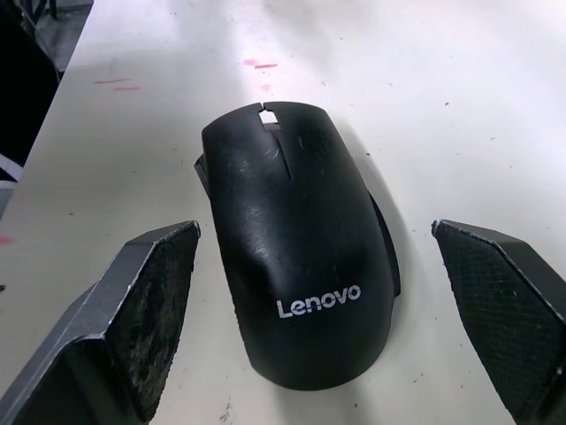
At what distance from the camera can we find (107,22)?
25.7cm

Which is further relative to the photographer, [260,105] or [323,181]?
[260,105]

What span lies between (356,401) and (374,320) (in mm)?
25

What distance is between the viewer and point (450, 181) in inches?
6.07

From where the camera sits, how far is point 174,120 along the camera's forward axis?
0.18 meters

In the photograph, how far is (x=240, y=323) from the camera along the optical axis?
0.11 meters

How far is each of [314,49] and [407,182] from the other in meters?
0.12

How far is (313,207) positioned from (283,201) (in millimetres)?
10

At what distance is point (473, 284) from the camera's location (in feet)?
0.27

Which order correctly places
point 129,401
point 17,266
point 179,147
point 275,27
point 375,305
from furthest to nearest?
point 275,27 > point 179,147 > point 17,266 > point 375,305 > point 129,401

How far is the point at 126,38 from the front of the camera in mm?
240

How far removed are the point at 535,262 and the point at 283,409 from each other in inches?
3.15

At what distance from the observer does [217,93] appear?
0.20 metres

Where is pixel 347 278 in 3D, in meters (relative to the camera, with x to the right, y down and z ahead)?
(0.019, 0.021, 0.104)

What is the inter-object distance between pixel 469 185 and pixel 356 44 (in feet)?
0.42

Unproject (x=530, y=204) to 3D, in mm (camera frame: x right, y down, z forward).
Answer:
(105, -2, 145)

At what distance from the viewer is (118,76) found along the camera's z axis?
0.695 feet

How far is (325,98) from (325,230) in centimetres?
10.8

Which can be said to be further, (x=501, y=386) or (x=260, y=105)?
(x=260, y=105)

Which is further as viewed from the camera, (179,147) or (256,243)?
(179,147)

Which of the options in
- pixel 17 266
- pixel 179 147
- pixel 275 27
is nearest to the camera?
pixel 17 266

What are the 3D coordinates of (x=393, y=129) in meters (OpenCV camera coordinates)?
(0.056, -0.041, 0.176)

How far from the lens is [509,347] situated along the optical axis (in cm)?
6.9
